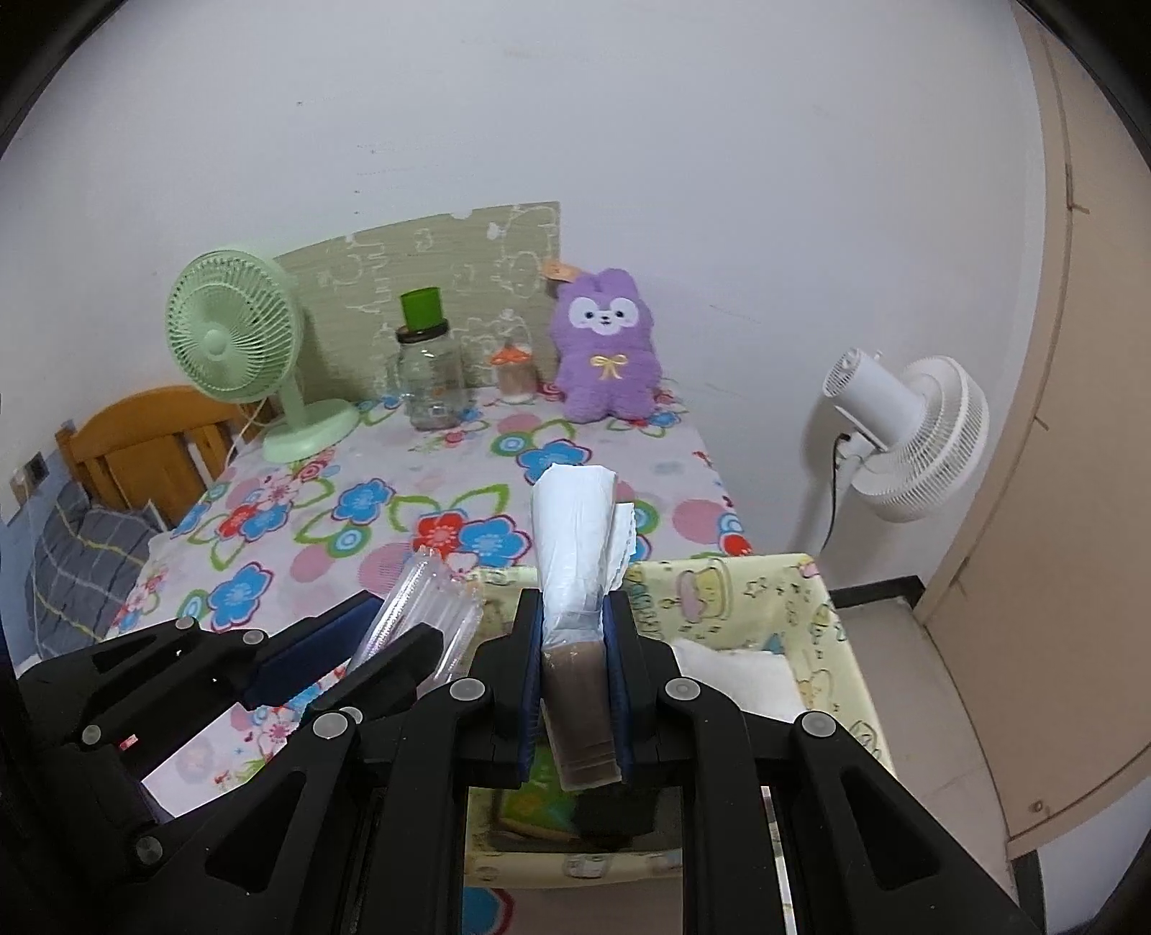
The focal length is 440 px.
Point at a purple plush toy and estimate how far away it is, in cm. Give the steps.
Location: (608, 352)
Endpoints: (556, 351), (653, 342)
Size in the image = √((653 - 556)² + (351 - 342)²) = 97 px
Real size ≈ 12.9 cm
Distance from the camera = focal length · real size / size in the image = 440 · 12.9 / 97 = 58.5 cm
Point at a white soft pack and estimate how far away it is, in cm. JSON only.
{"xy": [576, 533], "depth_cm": 12.6}
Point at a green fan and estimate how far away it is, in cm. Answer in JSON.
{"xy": [238, 345], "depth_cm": 39.6}
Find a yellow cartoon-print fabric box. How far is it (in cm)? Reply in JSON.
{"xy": [828, 612], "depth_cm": 19.3}
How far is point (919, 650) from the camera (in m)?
0.96
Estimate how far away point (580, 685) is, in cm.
10.1
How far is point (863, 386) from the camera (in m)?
0.51
